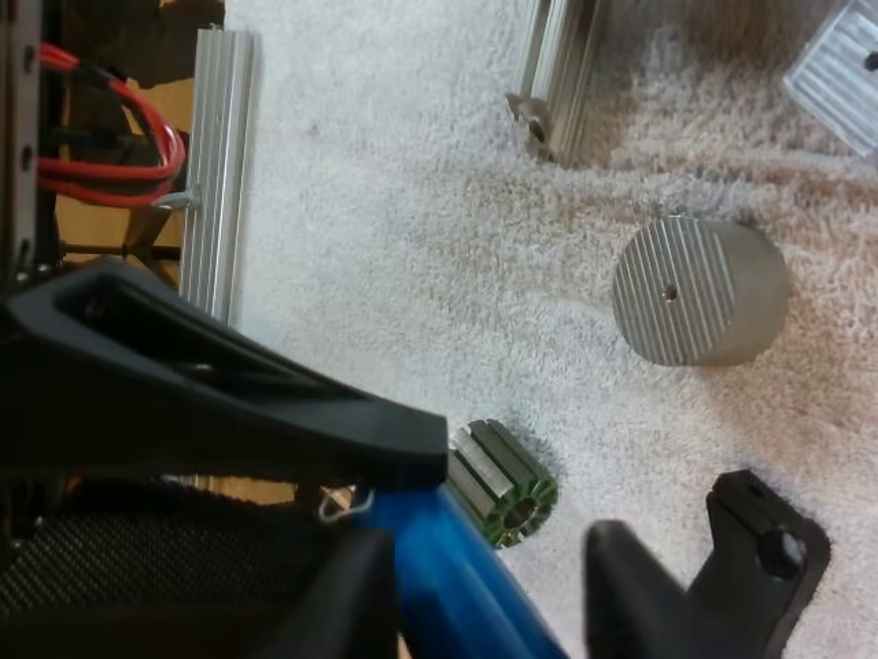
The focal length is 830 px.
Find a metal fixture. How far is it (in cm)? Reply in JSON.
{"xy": [700, 287], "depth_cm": 26.5}
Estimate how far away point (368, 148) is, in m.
0.475
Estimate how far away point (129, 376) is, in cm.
12.2
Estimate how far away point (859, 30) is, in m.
0.222
